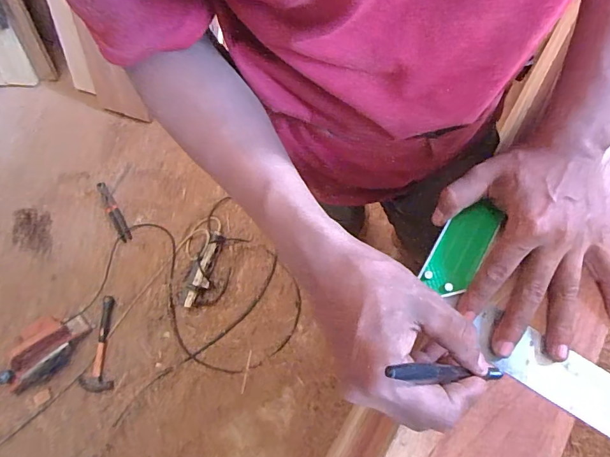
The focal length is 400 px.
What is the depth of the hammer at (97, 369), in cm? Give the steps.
Edge pixels: (104, 297), (102, 392)
Actual size parallel to the image plane ≈ 29.1 cm
Size in the image = √((104 - 102)² + (392 - 297)²) = 95 px
Depth = focal length · actual size / size in the image = 400 · 29.1 / 95 = 122.5 cm
